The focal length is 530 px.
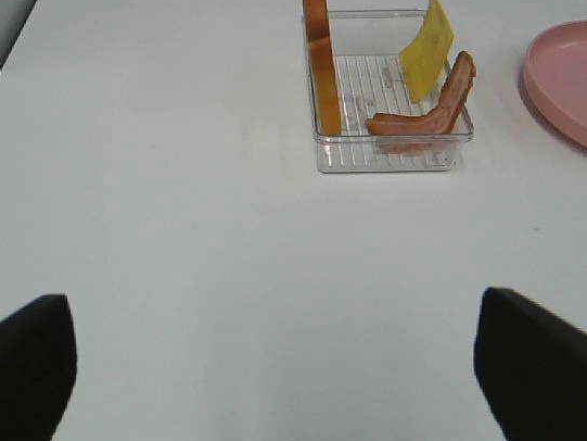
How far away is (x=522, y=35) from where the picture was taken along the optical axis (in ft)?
2.034

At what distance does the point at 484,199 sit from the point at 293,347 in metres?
0.216

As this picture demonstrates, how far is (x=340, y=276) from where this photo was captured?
417mm

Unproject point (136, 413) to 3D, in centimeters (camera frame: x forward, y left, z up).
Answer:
(34.8, 10.0, -12.2)

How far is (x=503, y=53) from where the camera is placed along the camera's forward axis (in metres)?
0.598

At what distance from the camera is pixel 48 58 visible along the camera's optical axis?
1.864ft

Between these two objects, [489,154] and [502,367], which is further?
[489,154]

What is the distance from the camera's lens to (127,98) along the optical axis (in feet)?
1.749

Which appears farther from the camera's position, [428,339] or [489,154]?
[489,154]

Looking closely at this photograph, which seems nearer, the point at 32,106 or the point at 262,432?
the point at 262,432

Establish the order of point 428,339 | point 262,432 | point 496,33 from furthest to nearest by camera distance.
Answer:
point 496,33 → point 428,339 → point 262,432

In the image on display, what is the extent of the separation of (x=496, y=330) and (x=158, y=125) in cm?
44.7

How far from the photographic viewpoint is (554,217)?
0.461m

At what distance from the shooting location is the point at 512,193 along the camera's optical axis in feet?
1.561

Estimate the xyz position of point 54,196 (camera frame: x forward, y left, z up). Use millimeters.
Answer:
(453, 204, 21)

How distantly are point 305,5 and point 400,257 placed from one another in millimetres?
220

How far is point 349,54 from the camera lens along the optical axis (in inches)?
23.15

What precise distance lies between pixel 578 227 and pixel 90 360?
0.393m

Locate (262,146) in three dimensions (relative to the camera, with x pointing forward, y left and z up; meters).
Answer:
(0.500, 0.030, 0.070)

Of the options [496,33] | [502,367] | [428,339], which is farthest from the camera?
[496,33]

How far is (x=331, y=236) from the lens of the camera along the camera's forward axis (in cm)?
43.9

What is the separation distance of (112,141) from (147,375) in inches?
9.13

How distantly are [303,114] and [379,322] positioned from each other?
229 millimetres
